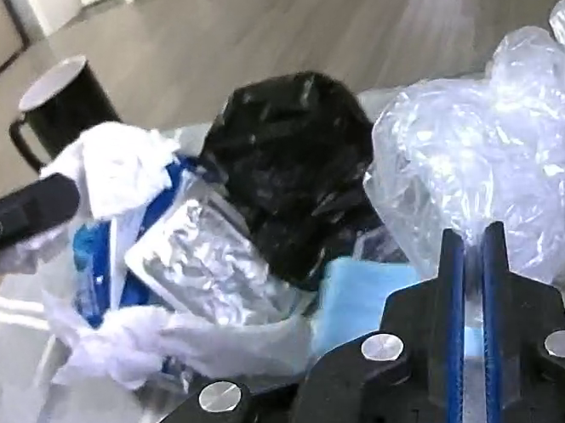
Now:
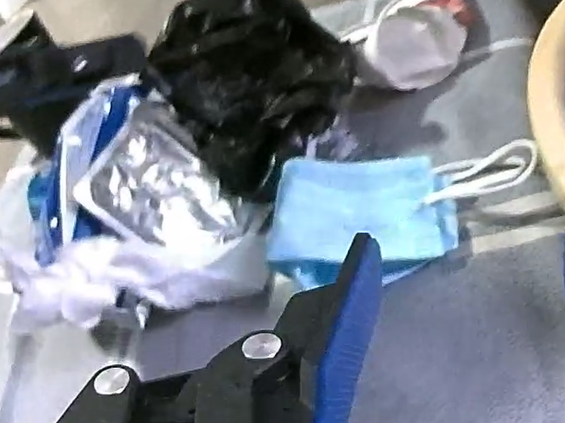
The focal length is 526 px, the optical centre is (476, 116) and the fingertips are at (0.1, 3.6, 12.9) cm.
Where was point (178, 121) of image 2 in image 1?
[232, 204]
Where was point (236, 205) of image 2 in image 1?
[283, 289]
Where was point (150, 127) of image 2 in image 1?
[203, 206]
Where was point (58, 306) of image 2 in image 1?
[105, 366]
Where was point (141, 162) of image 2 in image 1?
[193, 239]
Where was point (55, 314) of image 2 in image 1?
[102, 373]
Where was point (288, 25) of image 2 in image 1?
[344, 122]
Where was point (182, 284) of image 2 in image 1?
[227, 358]
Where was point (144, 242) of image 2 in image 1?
[193, 315]
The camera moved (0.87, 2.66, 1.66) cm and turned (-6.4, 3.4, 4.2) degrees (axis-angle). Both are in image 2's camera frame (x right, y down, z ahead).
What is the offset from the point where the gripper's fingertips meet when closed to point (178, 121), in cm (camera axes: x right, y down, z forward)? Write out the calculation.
In image 1: (232, 204)
Lens distortion: too large to triangulate
Depth ≈ 24.7 cm
Right of the camera ≈ -15.8 cm
Down from the camera ≈ 0.3 cm
From the fingertips = (right, down, depth) − fingertips = (-15.8, 0.3, 24.7) − (0.1, 3.6, 12.9) = (-15.9, -3.3, 11.8) cm
Between the fingers? no
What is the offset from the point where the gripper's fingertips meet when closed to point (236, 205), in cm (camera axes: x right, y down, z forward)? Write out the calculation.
In image 1: (283, 289)
Lens distortion: too large to triangulate
Depth ≈ 24.7 cm
Right of the camera ≈ -12.3 cm
Down from the camera ≈ 4.6 cm
From the fingertips = (right, down, depth) − fingertips = (-12.3, 4.6, 24.7) − (0.1, 3.6, 12.9) = (-12.4, 1.0, 11.8) cm
Between the fingers? no
